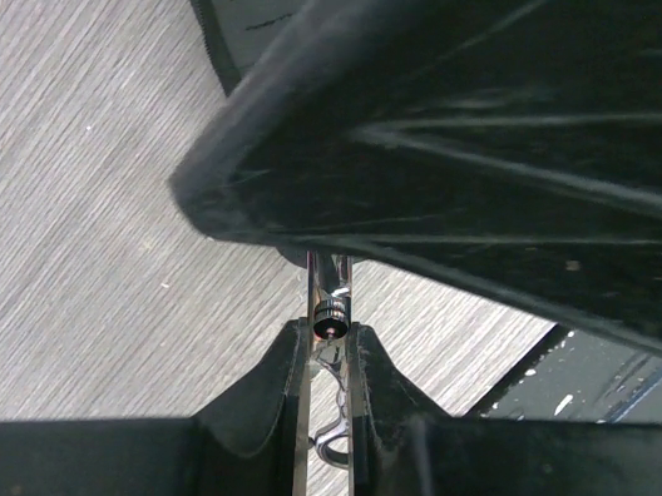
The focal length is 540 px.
Compare point [19, 422] with point [341, 323]: which one is closer to the camera?

point [19, 422]

Compare point [119, 391] with point [611, 335]: which one is closer to the camera?

point [611, 335]

How far away from the viewer does point [50, 264] sit in centimeters? Roughly is fine. Spell it out.

twenty-eight centimetres

Can you tell how far point [90, 143] is from the camera in centimeters? Roughly is fine. Spell it out.

twenty-seven centimetres

